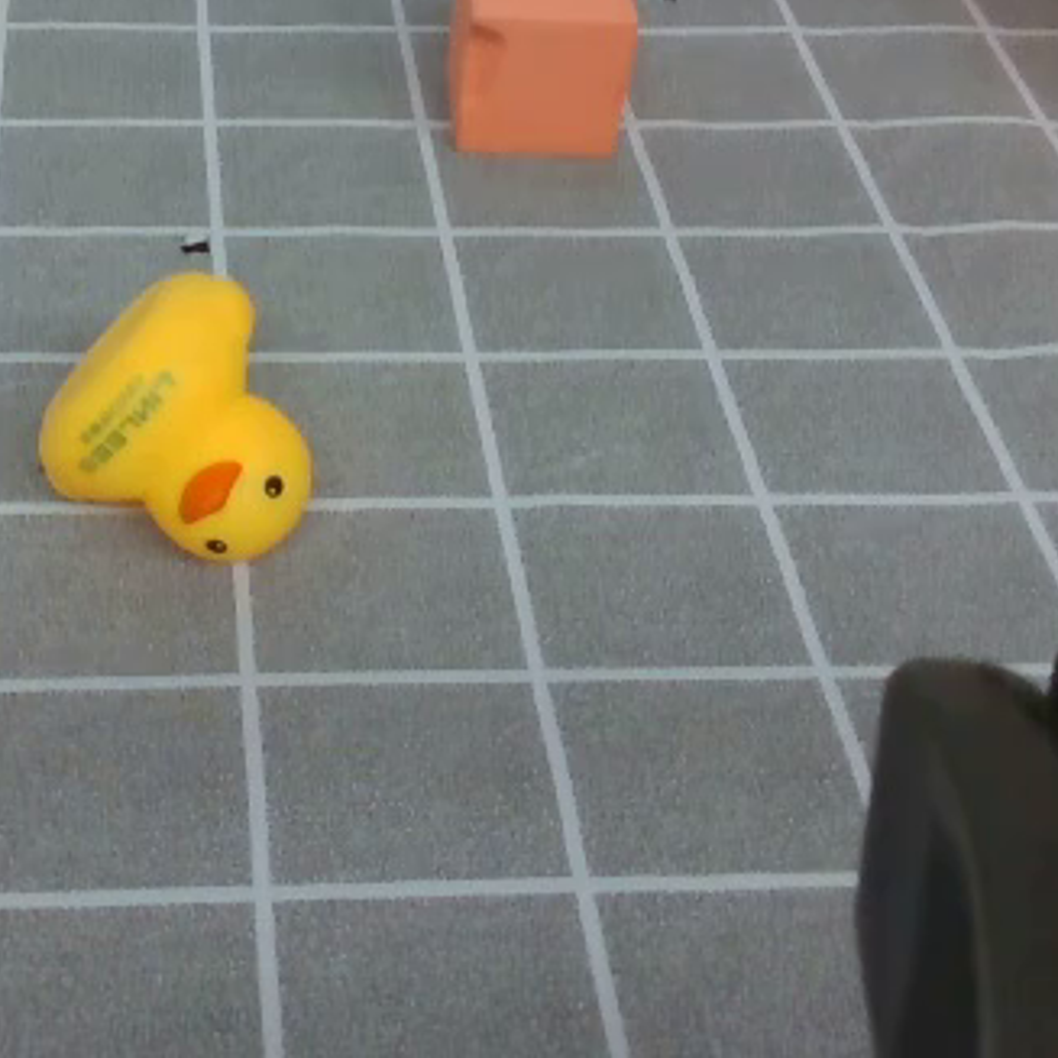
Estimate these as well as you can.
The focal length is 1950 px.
The estimated width of the rubber duck located at (156,425) is 4.3 cm.
From the viewpoint of this photo, the rubber duck located at (156,425) is 33.0 cm away.
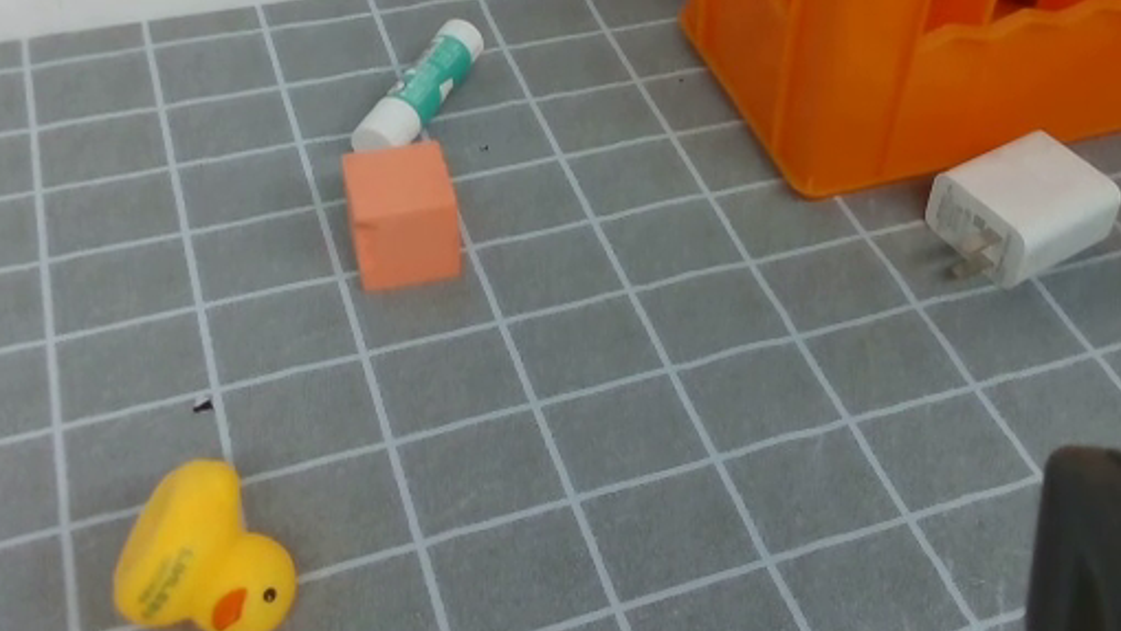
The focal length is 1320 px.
From the viewpoint of this photo, the rubber duck located at (190,563) is 36.1 cm away.
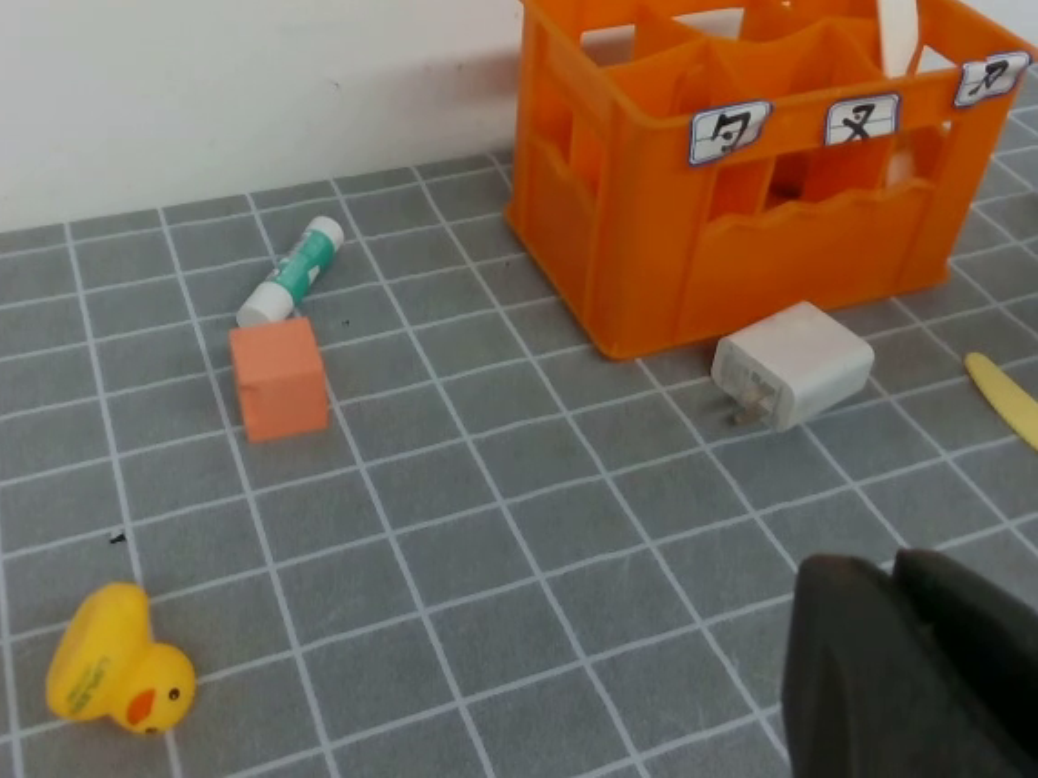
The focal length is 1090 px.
From the viewpoint of this photo, the rubber duck located at (111,669) is 36.3 cm away.
